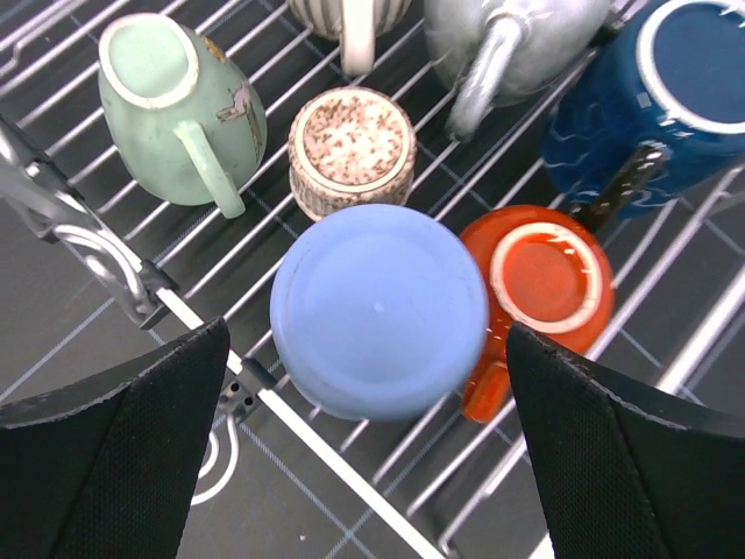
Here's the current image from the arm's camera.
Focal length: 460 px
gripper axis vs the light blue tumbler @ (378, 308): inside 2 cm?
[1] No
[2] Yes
[2] Yes

